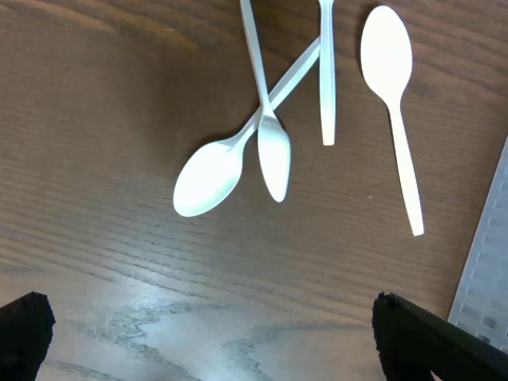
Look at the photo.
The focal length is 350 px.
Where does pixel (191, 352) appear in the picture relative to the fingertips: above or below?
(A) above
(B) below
(B) below
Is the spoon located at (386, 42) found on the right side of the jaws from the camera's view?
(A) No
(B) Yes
(B) Yes
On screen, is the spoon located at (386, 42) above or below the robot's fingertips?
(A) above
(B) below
(A) above
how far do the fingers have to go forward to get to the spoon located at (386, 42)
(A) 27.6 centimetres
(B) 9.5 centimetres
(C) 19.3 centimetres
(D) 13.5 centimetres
(C) 19.3 centimetres
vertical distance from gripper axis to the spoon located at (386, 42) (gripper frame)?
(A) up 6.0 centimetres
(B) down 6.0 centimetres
(A) up 6.0 centimetres
